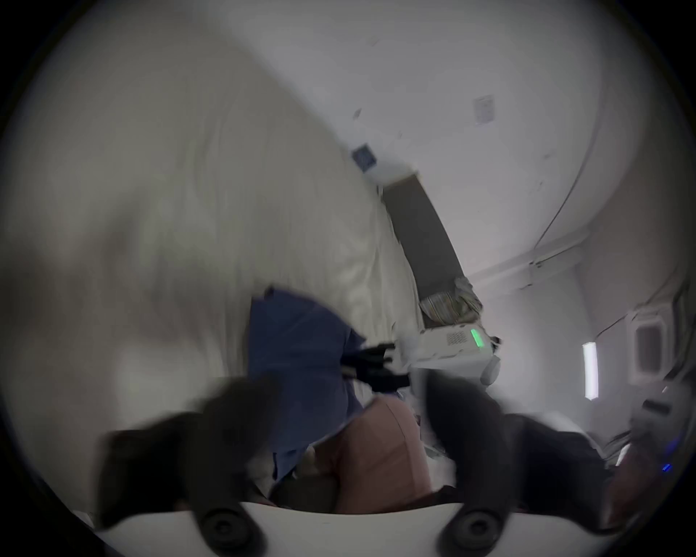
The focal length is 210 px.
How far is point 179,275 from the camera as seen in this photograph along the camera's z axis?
0.431ft

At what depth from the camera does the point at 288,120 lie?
0.384 meters

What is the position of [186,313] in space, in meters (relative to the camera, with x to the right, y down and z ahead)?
(-0.129, 0.027, 0.131)

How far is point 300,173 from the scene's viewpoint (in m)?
0.378

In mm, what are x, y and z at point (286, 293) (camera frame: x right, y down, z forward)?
(-76, 17, 244)

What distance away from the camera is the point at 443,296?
946 millimetres

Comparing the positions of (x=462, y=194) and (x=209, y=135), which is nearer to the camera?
(x=209, y=135)

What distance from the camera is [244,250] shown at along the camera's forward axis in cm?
20.9

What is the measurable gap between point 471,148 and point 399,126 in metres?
0.633

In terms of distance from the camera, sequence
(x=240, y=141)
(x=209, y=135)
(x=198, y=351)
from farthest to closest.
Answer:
(x=240, y=141), (x=209, y=135), (x=198, y=351)

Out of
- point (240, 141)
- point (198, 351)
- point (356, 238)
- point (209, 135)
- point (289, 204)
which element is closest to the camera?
point (198, 351)

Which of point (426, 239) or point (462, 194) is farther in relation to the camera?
point (462, 194)

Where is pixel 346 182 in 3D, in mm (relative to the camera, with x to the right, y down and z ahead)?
(-8, -353, 703)

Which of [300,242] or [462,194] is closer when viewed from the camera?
[300,242]

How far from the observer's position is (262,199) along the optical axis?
0.835 feet

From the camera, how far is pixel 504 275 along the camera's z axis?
2782 mm

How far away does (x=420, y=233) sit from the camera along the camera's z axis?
3.671 feet

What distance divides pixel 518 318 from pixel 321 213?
3569mm

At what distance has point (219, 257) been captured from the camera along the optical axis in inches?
6.86

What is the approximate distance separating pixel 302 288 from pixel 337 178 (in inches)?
17.97

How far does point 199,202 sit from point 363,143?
4.122 ft

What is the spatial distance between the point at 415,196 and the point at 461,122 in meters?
0.634

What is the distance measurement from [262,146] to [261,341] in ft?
0.967
